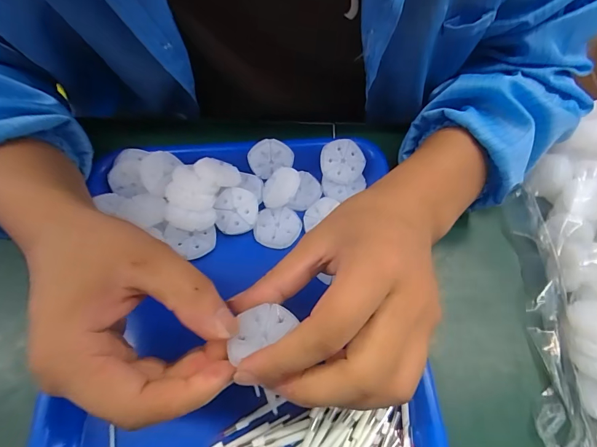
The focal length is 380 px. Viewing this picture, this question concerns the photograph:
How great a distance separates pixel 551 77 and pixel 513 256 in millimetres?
148

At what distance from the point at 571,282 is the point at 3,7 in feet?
1.44

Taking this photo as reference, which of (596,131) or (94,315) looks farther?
(596,131)

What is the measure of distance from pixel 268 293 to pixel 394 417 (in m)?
0.13

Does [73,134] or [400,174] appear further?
[73,134]

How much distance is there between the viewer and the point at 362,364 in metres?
0.17

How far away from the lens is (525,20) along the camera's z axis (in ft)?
0.84

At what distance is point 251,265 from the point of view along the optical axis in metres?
0.31

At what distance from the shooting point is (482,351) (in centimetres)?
28.0

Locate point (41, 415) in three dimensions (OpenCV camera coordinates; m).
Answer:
(-0.155, 0.117, 0.241)

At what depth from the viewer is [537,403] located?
0.26m

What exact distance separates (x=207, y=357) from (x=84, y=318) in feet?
0.20

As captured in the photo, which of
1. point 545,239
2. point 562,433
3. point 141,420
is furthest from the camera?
point 545,239

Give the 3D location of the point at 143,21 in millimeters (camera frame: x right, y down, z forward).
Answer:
(-99, -130, 250)

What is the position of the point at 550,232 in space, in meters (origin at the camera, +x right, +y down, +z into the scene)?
(0.208, 0.007, 0.294)

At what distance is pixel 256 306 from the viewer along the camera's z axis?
0.698 ft

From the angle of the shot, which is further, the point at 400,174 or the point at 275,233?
the point at 275,233

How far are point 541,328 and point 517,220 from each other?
95mm

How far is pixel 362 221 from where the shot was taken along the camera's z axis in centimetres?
20.4

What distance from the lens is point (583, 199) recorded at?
286 mm

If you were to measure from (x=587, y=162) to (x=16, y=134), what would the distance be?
0.43 m

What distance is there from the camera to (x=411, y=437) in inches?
9.43

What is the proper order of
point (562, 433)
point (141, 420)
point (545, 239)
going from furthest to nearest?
point (545, 239), point (562, 433), point (141, 420)
